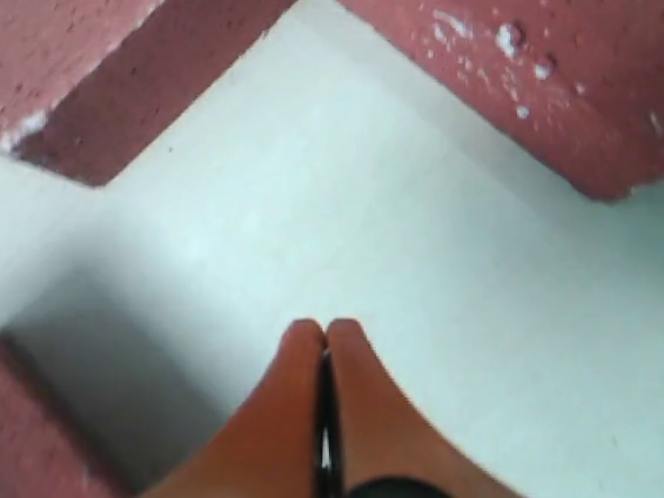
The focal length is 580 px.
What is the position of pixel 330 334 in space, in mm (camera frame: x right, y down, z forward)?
(0, 16, 108)

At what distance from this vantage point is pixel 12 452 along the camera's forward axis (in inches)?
5.64

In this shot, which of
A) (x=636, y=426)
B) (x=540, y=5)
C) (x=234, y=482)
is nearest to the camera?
(x=234, y=482)

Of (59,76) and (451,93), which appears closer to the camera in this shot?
(59,76)

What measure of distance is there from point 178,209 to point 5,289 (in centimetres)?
6.5

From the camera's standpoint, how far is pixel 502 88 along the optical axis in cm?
15.9

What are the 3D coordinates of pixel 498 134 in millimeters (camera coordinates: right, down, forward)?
(55, -38, 192)

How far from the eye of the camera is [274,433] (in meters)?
0.077

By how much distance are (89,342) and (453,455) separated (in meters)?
0.153

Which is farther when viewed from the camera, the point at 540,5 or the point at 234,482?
the point at 540,5

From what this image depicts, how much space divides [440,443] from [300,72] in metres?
0.153

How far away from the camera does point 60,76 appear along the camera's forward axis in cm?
15.1

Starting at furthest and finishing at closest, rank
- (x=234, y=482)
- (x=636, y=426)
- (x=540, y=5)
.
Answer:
(x=636, y=426) > (x=540, y=5) > (x=234, y=482)

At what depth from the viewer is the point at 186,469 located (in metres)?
0.070

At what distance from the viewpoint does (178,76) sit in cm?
18.0

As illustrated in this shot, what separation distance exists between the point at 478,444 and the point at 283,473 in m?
0.124

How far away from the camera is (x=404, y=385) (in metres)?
0.182

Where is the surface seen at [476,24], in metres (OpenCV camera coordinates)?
(0.035, -0.055, 0.140)

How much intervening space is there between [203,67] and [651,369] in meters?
0.166

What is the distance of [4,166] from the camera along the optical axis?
20.3cm

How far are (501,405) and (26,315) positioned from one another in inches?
6.15

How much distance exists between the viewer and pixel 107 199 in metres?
0.198
